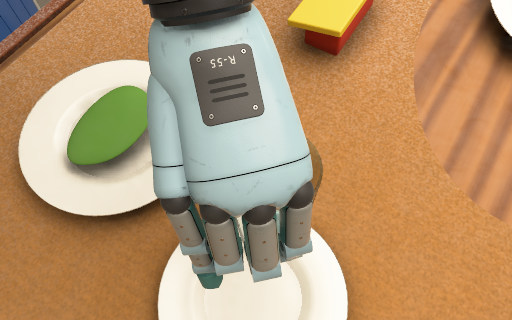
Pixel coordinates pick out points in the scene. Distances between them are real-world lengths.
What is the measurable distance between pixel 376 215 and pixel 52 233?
38.6 cm

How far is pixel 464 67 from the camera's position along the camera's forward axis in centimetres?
61.8

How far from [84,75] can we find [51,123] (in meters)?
0.085

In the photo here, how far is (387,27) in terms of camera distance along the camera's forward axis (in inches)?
25.97

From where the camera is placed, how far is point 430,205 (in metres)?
0.514

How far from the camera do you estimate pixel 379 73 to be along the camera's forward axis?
24.23 inches

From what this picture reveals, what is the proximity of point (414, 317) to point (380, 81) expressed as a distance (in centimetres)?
32.0

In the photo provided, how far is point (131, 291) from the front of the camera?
47.1cm

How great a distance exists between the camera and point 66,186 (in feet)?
1.697

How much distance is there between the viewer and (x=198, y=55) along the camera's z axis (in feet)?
0.738

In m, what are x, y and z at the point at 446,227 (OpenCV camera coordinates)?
(0.224, 0.079, 0.501)

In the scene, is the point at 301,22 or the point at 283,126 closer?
the point at 283,126

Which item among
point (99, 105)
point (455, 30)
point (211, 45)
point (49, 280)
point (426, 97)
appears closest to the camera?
point (211, 45)

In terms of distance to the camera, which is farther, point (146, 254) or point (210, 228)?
point (146, 254)

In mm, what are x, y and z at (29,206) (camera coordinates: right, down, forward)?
(-278, 57, 523)

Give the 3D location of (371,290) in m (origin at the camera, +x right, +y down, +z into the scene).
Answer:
(0.127, 0.143, 0.467)

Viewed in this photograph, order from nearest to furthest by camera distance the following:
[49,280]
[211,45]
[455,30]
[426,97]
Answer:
[211,45]
[49,280]
[426,97]
[455,30]

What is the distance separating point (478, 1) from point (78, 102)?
0.634m

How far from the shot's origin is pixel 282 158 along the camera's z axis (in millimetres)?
234

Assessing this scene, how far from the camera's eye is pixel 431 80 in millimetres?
608

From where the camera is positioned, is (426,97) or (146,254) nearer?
(146,254)

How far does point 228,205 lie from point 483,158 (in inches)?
17.22

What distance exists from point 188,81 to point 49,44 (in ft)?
1.734
